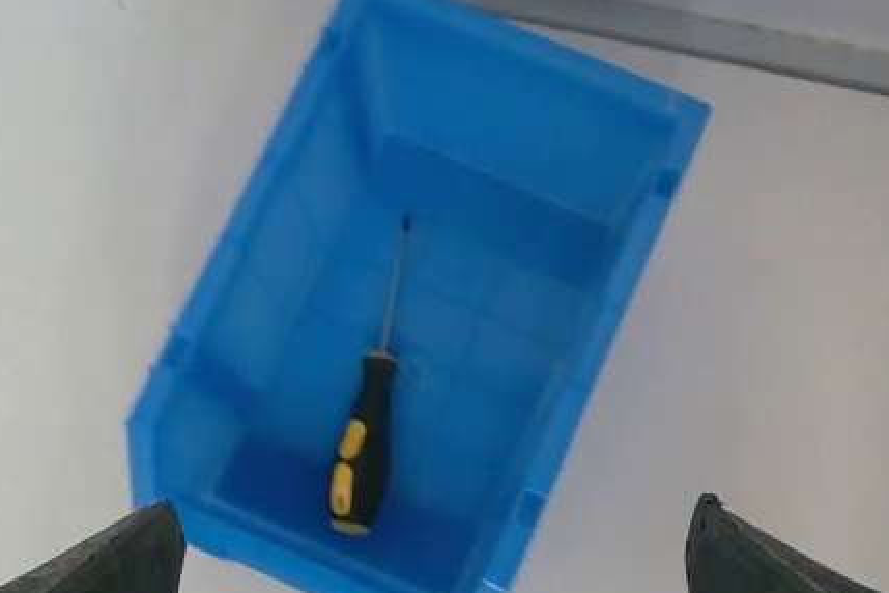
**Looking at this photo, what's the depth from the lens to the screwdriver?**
16.3 inches

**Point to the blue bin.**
(260, 280)

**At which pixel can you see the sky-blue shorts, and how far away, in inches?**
The camera can't see the sky-blue shorts from here.

